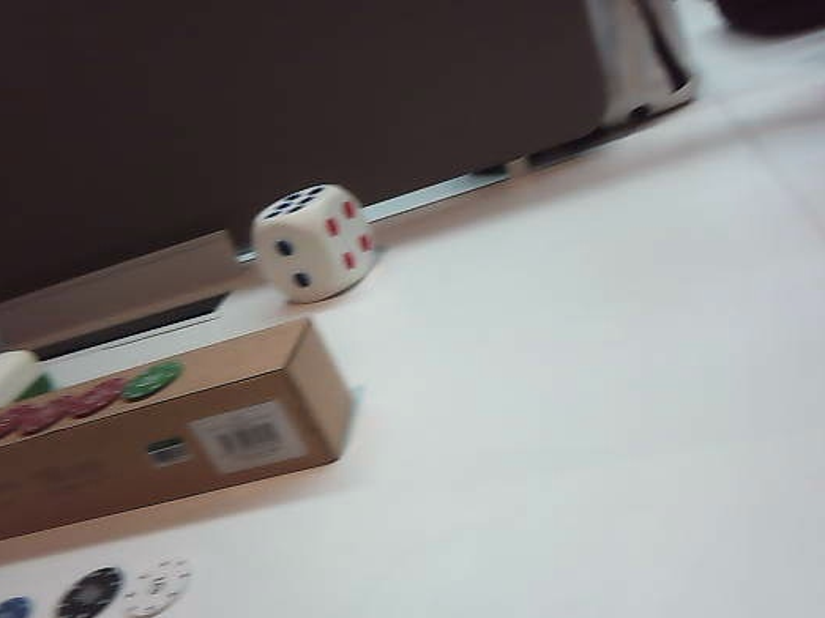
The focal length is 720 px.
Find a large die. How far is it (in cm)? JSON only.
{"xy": [311, 235], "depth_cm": 61.2}
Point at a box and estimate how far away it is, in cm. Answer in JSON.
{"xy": [254, 409], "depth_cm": 40.5}
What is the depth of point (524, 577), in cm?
29.3
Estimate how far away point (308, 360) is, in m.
0.417
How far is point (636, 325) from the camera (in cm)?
42.2
